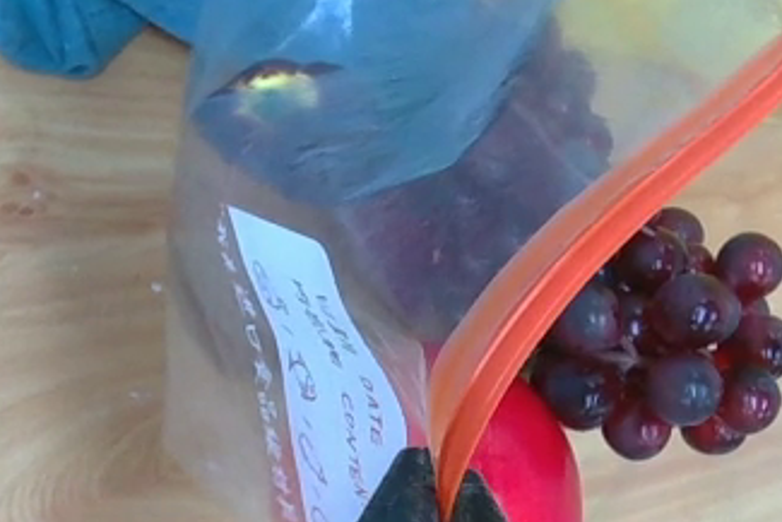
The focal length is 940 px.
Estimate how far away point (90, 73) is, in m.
0.329
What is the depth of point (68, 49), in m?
0.319
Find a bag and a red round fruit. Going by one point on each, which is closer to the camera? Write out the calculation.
Bag: at (771, 95), depth ~ 12.9 cm
Red round fruit: at (754, 395), depth ~ 23.6 cm
Comparison: 12.9 < 23.6
Closer: bag
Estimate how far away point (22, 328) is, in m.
0.320
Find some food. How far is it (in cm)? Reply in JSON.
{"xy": [667, 345], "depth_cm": 23.1}
